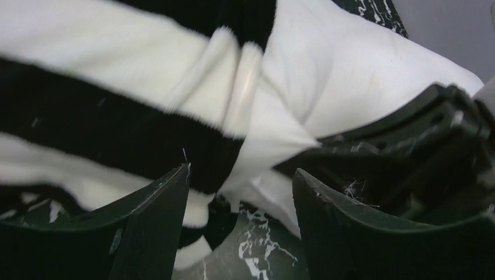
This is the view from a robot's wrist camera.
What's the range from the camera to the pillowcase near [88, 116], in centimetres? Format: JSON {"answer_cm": 16.2}
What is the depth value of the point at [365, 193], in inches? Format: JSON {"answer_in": 6.8}
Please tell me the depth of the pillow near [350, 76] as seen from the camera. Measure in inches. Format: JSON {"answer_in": 8.4}
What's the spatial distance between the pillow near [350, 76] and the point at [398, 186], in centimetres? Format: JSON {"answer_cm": 10.1}
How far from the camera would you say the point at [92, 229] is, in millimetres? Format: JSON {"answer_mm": 56}
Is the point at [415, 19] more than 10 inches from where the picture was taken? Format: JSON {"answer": true}
